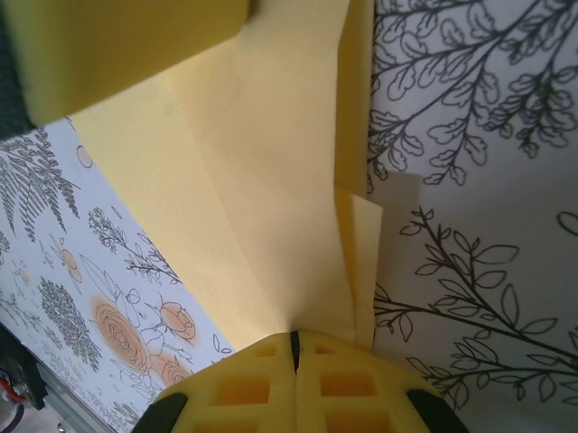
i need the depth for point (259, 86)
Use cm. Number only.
6.7
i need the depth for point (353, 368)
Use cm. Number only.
7.1
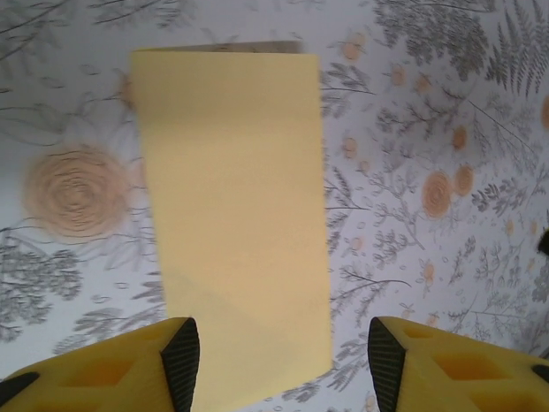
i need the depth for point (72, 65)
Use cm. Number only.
14.5
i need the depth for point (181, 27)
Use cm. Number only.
16.6
